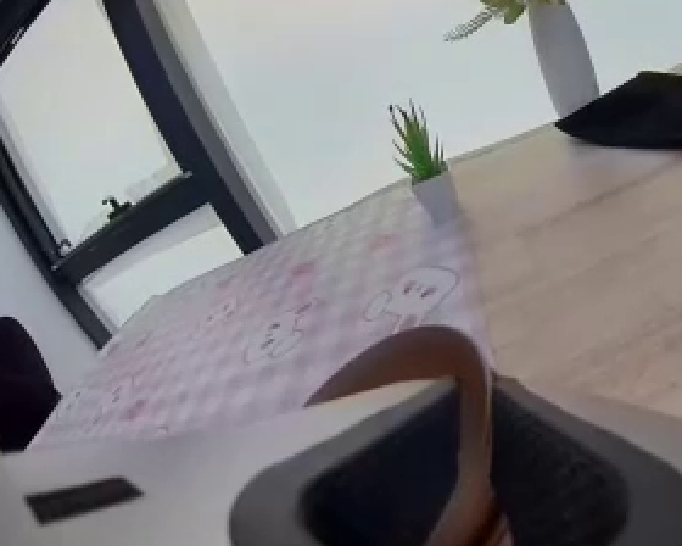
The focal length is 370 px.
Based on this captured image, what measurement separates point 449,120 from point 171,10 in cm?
83.8

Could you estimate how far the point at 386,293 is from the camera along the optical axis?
13.78 inches

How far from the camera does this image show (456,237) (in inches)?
14.21

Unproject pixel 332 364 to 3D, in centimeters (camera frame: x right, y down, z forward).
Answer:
(-0.8, 7.3, 31.0)

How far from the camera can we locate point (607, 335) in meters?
0.172

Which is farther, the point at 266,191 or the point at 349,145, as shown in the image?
the point at 266,191

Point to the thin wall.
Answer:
[473, 435]

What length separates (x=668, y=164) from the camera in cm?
23.9

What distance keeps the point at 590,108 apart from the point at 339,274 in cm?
39.0

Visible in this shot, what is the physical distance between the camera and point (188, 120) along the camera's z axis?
942 mm

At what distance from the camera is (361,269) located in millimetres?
425

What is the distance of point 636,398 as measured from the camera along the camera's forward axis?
0.137 metres

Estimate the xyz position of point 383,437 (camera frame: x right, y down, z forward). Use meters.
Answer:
(0.008, 0.037, 0.083)

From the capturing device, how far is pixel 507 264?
0.279m

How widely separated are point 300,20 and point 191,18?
1.063 ft

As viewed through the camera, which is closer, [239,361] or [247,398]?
[247,398]

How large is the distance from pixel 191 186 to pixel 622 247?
42.97 inches

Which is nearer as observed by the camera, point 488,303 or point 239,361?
point 488,303
